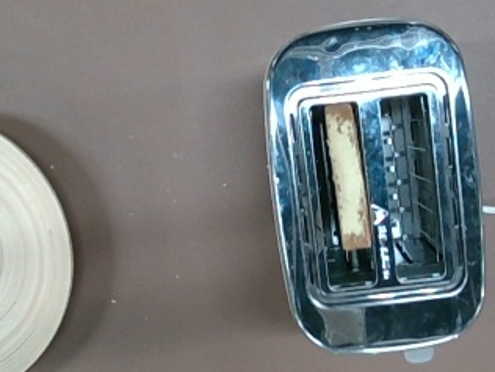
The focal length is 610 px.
Query: Which side edge of the frame is the toaster closest to: left or right?
Result: right
Query: If this photo were printed and then turned round through a full circle, which side would the toaster be on, right or left?
Result: right
